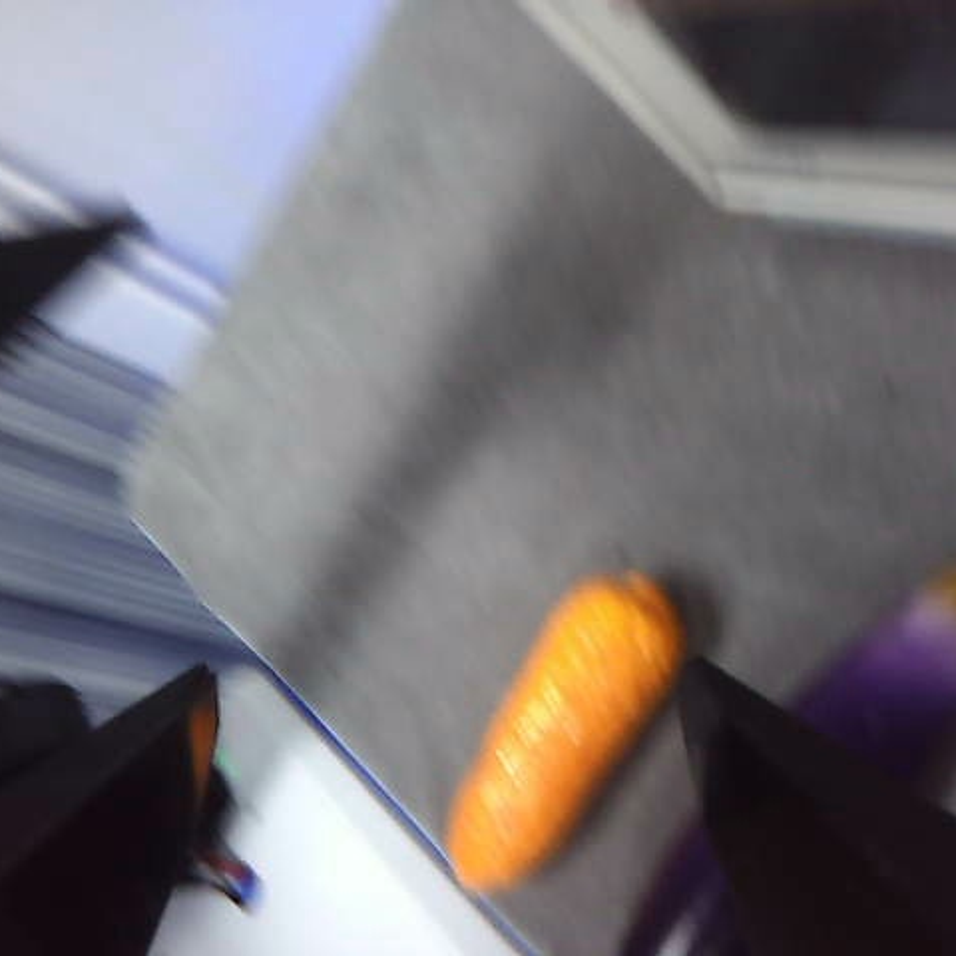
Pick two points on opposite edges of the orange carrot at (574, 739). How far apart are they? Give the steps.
True size ≈ 5.1 cm
Endpoints: (503, 702), (621, 765)
Apparent size = √((621 − 503)² + (765 − 702)²) = 134 px
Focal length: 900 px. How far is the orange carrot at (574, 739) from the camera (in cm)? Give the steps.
Depth = focal length × true size / apparent size = 900 × 5.1 / 134 = 34.3 cm
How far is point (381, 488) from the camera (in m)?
0.512
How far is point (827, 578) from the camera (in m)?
0.318
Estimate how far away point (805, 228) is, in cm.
36.9
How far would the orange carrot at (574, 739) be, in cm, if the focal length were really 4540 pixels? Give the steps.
Depth = focal length × true size / apparent size = 4540 × 5.1 / 134 = 172.8 cm
